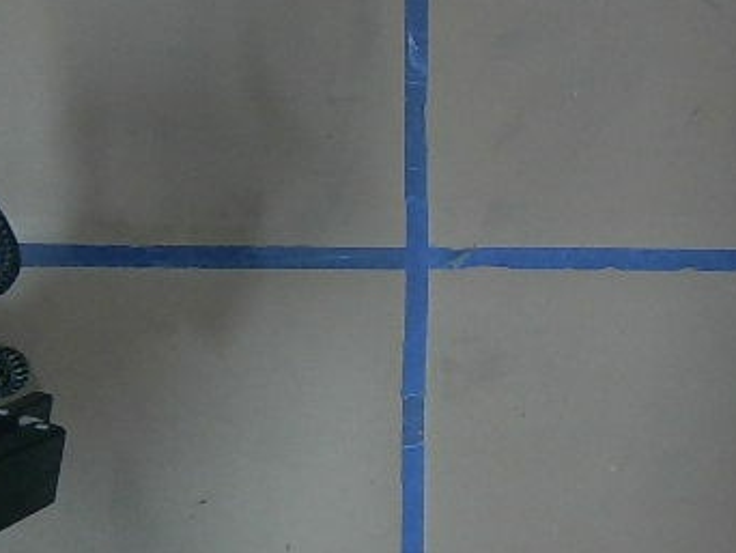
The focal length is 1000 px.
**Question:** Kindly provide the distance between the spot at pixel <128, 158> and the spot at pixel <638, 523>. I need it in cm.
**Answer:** 28.1

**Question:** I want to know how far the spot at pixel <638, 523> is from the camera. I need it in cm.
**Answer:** 45.2

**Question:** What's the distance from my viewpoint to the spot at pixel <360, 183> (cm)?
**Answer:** 44.3

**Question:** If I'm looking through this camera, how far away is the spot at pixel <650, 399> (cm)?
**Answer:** 44.8

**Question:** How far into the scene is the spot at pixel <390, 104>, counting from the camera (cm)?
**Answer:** 44.0

